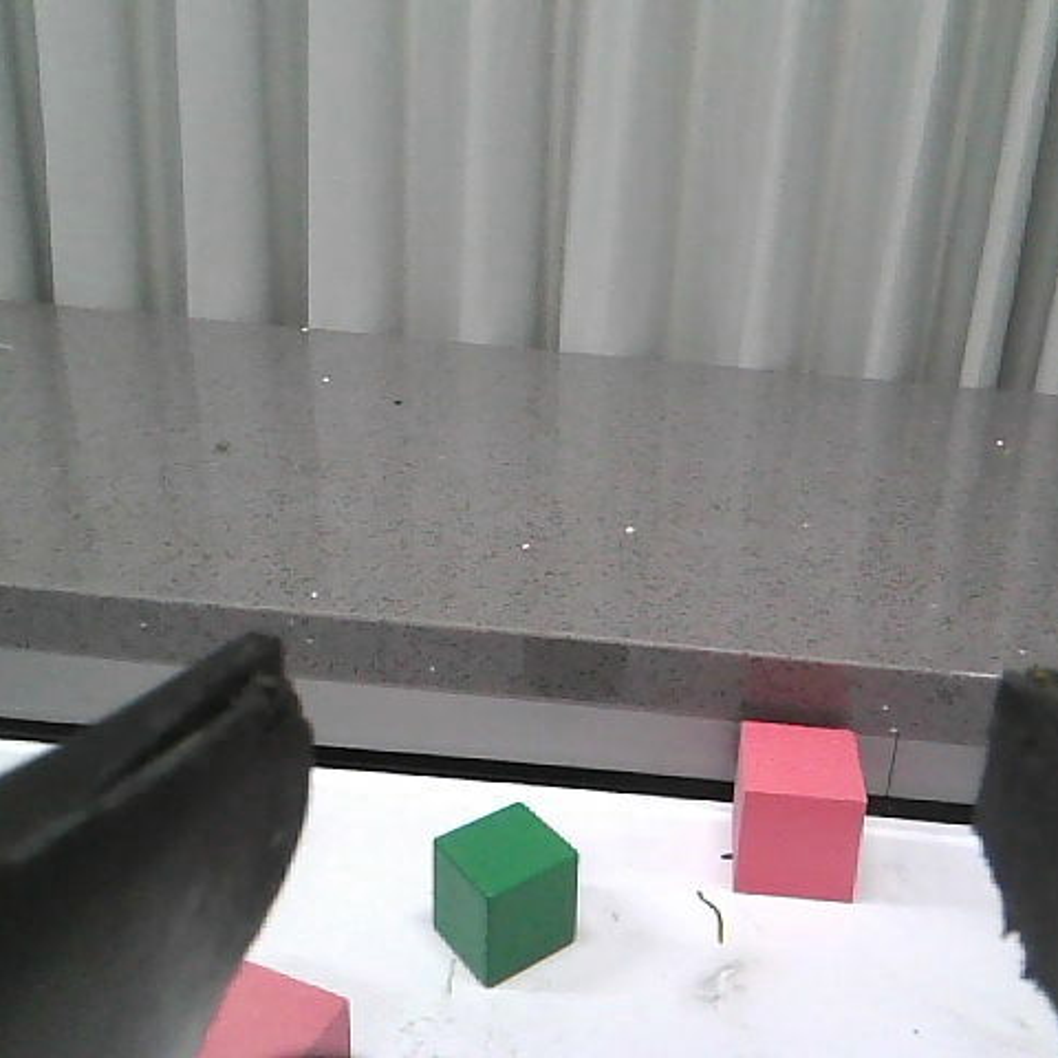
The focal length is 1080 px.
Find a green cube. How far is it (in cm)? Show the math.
Location: (508, 889)
Endpoints: (472, 821), (541, 959)
Apparent size = √((541 - 472)² + (959 - 821)²) = 154 px
Real size ≈ 6.7 cm
Depth = focal length · real size / apparent size = 1080 · 6.7 / 154 = 47.0 cm
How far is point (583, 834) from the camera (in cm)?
57.2
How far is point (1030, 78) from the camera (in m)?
1.06
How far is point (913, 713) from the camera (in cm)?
57.9
